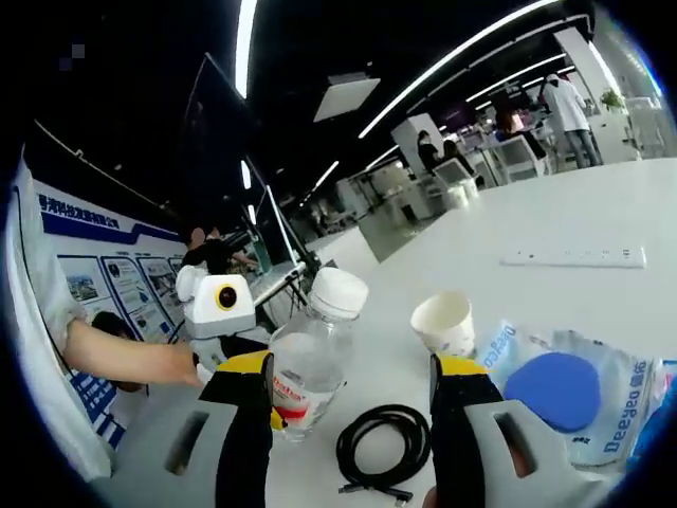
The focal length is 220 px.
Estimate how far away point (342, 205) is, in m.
5.037
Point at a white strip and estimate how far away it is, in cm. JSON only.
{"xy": [482, 92], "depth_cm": 310.1}
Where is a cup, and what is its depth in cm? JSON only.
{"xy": [442, 320], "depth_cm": 24.4}
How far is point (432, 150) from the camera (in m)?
2.658
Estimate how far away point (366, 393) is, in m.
0.269
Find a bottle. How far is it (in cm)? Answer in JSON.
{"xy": [311, 348], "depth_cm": 11.9}
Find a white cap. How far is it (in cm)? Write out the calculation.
Position in the image: (340, 293)
Edges: (313, 285), (364, 302)
Size in pixels = sqrt((364 - 313)^2 + (302 - 285)^2) = 54 px
Actual size: about 2.9 cm
Distance = focal length * actual size / size in pixels = 220 * 2.9 / 54 = 11.8 cm
